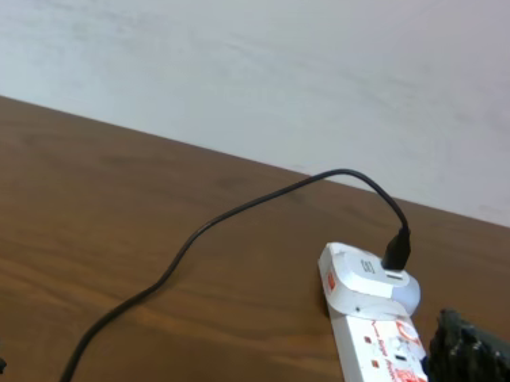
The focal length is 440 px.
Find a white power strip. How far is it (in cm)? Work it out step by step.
Location: (368, 291)
Edges: (340, 357), (420, 341)
Size in the image = √((420 − 340)² + (357 − 341)²) = 82 px
Actual size ≈ 5.9 cm
Depth = focal length × actual size / size in the image = 440 × 5.9 / 82 = 31.7 cm
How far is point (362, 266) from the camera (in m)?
0.342
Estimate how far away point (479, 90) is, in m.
0.540
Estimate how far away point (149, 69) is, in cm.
57.7
